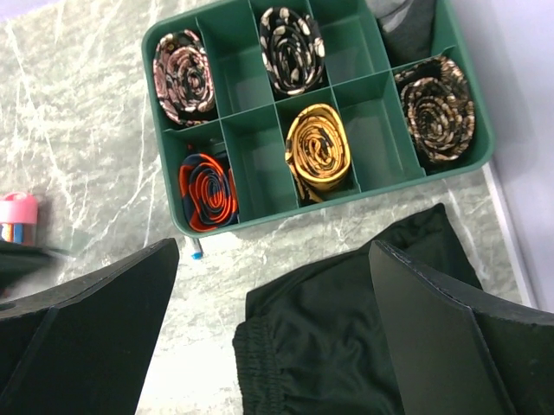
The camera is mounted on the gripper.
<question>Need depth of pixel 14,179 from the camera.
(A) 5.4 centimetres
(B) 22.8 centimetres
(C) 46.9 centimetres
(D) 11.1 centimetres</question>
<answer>C</answer>
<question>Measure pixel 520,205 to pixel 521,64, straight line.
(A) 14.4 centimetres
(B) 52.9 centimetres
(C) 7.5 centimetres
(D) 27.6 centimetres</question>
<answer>A</answer>
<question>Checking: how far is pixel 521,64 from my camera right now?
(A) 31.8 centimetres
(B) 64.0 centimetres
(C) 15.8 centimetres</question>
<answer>A</answer>
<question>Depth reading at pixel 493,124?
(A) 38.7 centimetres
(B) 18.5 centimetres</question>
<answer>A</answer>
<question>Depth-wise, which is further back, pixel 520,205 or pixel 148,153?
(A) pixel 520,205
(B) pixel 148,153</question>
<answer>B</answer>
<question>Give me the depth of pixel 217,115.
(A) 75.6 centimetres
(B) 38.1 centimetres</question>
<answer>B</answer>
